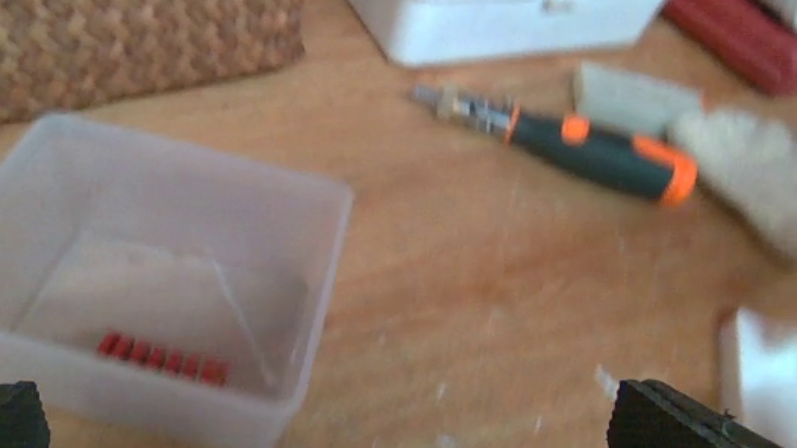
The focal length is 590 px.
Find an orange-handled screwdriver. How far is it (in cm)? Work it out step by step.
Position in the image: (634, 165)
Edge pixels: (413, 95), (695, 183)
Apparent size = sqrt((695 - 413)^2 + (183 - 95)^2) = 295 px
Physical size ≈ 18.7 cm
Depth = focal length * physical size / apparent size = 590 * 18.7 / 295 = 37.4 cm
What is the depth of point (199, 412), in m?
0.20
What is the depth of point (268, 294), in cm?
30.0
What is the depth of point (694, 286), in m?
0.34
